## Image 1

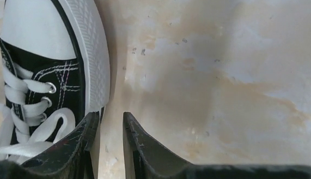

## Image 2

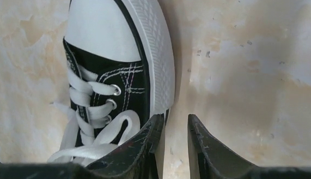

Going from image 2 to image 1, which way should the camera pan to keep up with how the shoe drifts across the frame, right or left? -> left
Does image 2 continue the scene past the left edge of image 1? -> yes
